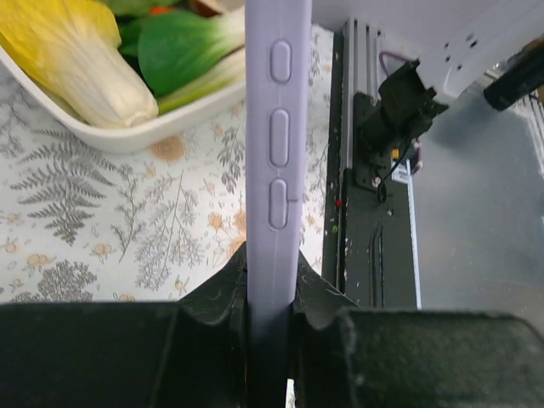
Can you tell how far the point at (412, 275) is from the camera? Maybe 19 in.
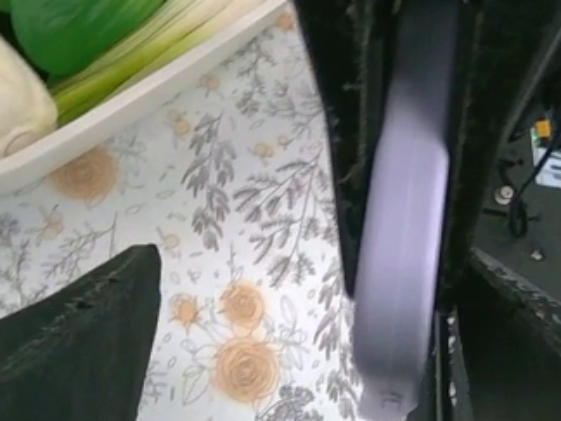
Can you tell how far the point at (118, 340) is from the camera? Maybe 5 in.
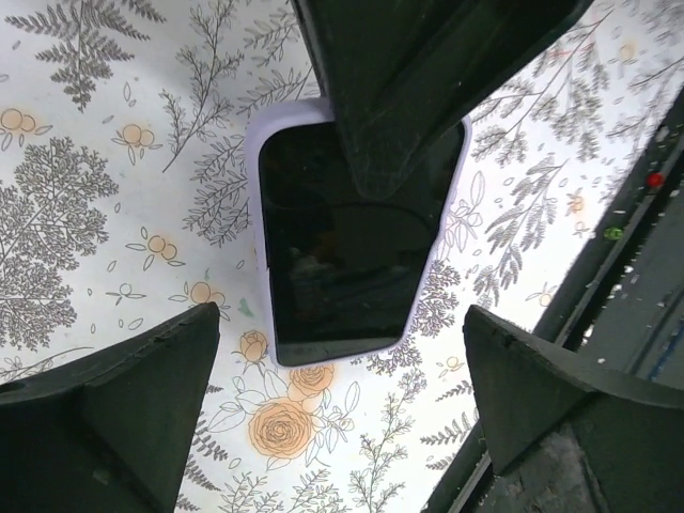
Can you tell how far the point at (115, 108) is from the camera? Maybe 9 in.
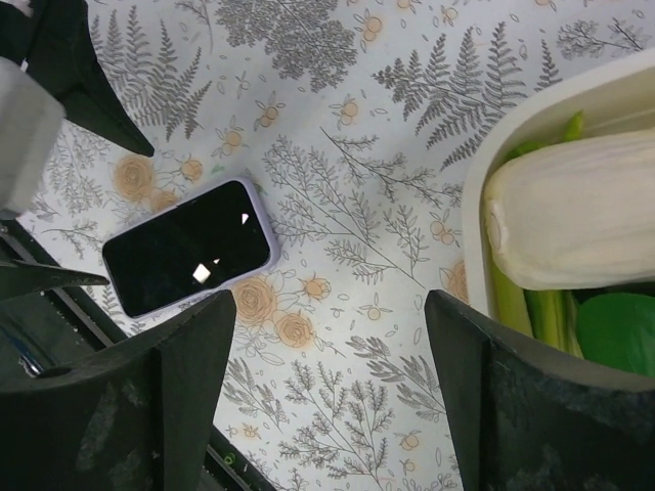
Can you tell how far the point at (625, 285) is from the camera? Maybe 8 in.
